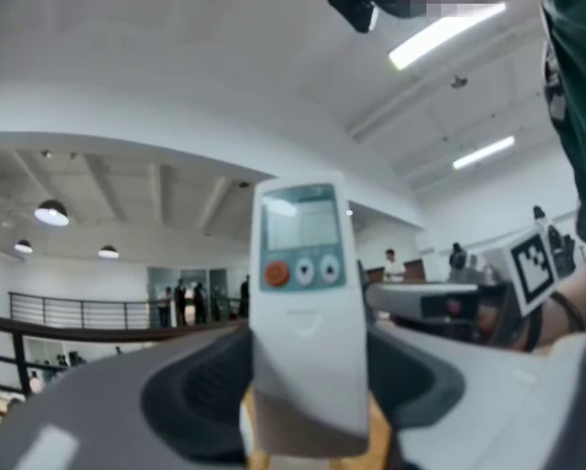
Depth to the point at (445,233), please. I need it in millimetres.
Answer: 3638 mm
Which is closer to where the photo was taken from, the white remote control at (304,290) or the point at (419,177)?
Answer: the white remote control at (304,290)
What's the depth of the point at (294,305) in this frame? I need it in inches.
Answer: 3.5 in
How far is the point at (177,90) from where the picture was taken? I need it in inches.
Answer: 47.0 in
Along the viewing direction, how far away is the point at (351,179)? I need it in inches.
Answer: 91.4 in
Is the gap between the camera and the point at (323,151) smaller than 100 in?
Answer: yes
